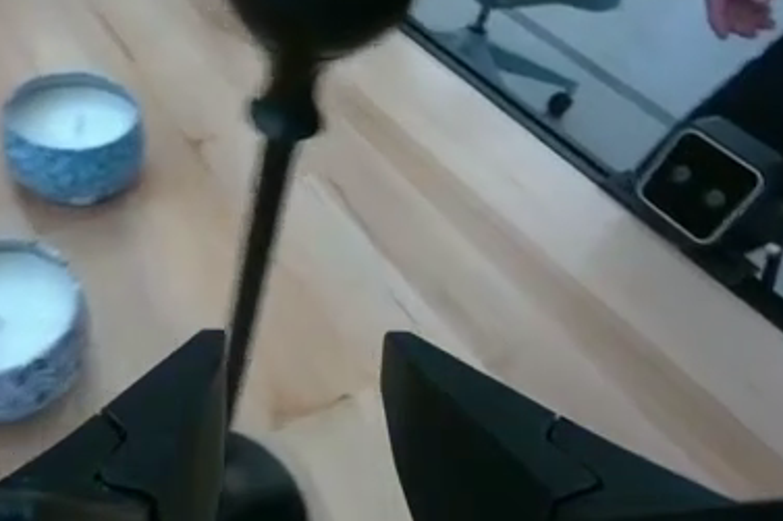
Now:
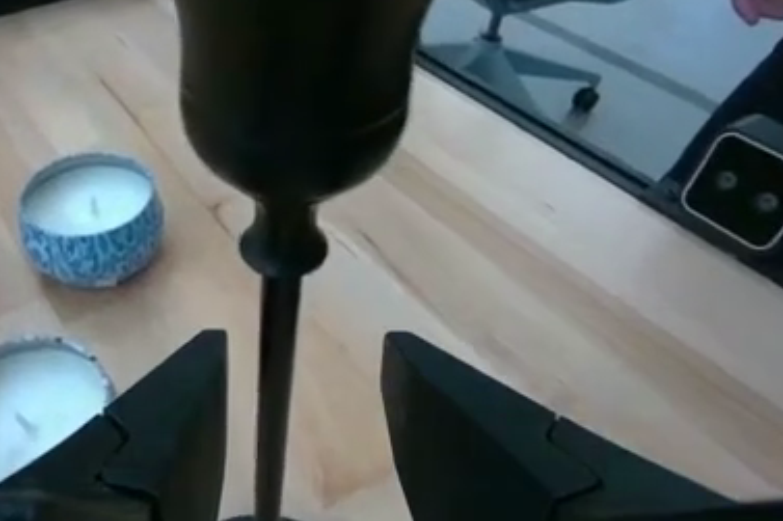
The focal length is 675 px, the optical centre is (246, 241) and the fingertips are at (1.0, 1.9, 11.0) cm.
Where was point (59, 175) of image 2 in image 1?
[45, 90]
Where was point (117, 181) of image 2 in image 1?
[103, 103]
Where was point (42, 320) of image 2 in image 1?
[16, 227]
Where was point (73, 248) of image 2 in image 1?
[55, 160]
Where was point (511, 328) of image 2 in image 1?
[466, 289]
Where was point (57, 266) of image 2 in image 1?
[36, 177]
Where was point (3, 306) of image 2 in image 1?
out of view
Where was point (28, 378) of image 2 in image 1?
out of view
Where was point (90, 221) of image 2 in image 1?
[73, 137]
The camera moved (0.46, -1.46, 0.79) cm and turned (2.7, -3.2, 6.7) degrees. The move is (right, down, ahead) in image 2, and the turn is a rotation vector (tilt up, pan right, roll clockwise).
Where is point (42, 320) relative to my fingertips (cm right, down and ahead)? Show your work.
Same point in image 1: (16, 227)
Lens distortion: small
With the camera's turn undone = (16, 227) rotated by (-2.7, 3.2, -6.7) degrees = (59, 283)
Shift in y = 283 - 320 = -37 px
Pixels from centre = 283 - 241 = 42 px
Depth = (focal length * move down - pixels from centre * move ahead) / shift = (675 * (-1.46) - 42 * 0.79) / (-37) = (-985.5 - 33.18) / (-37) = -1018.68 / (-37) = 27.5 cm
Right of the camera = (x - centre x) * depth / focal length = (42 - 246) * 27.5 / 675 = -8.3 cm
Down from the camera = (y - centre y) * depth / focal length = (320 - 241) * 27.5 / 675 = 3.2 cm
From the fingertips = (right, down, depth) - fingertips = (-8.3, 3.2, 27.5) - (1.0, 1.9, 11.0) = (-9.3, 1.3, 16.5) cm
Between the fingers? no
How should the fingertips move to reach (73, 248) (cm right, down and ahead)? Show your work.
Same point in image 1: (55, 160)
Lens distortion: small
With the camera's turn undone = (55, 160) rotated by (-2.7, 3.2, -6.7) degrees = (90, 213)
Shift in y = 213 - 248 = -35 px
Pixels from centre = 213 - 241 = -28 px
Depth = (focal length * move down - pixels from centre * move ahead) / shift = (675 * (-1.46) - (-28) * 0.79) / (-35) = (-985.5 - (-22.12)) / (-35) = -963.38 / (-35) = 27.5 cm
Right of the camera = (x - centre x) * depth / focal length = (73 - 246) * 27.5 / 675 = -7.0 cm
Down from the camera = (y - centre y) * depth / focal length = (248 - 241) * 27.5 / 675 = 0.3 cm
From the fingertips = (right, down, depth) - fingertips = (-7.0, 0.3, 27.5) - (1.0, 1.9, 11.0) = (-8.0, -1.6, 16.5) cm
Between the fingers? no
